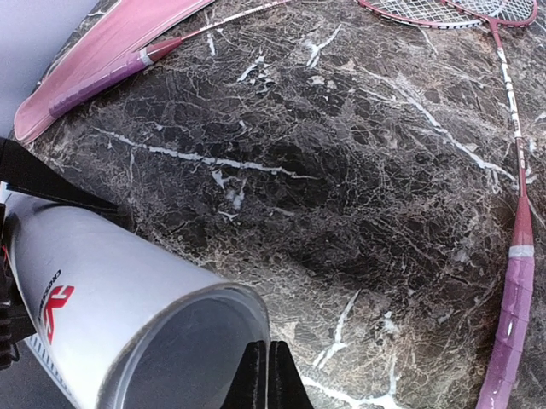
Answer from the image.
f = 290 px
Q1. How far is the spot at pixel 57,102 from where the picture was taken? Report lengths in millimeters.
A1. 316 mm

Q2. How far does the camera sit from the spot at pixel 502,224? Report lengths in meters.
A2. 0.190 m

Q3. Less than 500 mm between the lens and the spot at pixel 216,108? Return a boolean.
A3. true

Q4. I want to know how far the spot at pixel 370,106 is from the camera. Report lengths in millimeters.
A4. 240 mm

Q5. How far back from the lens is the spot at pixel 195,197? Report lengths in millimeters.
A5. 261 mm

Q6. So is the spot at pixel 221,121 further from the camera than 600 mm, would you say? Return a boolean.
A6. false

